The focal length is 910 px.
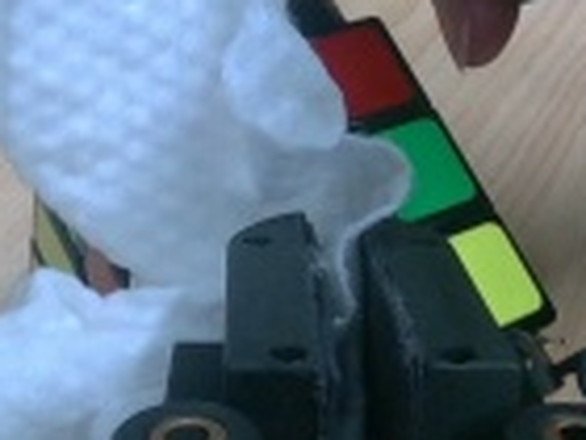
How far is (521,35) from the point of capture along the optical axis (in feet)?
1.02

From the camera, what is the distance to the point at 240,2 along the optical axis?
0.10 metres

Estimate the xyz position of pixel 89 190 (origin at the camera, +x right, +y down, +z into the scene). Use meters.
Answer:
(-0.023, -0.003, 0.102)

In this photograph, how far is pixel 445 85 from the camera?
28.8cm

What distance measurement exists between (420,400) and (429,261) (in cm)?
2.2

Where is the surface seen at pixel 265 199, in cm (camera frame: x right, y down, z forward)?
(-0.3, -0.2, 10.3)

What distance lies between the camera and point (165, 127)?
0.10 m

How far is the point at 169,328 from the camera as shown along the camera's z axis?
0.11 meters

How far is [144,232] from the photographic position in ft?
0.34

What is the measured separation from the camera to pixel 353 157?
10.3cm

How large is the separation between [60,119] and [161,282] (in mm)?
23

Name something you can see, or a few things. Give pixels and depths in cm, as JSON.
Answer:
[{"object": "white textured wet wipe", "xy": [52, 77], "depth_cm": 9.8}]

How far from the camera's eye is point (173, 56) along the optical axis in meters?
0.10
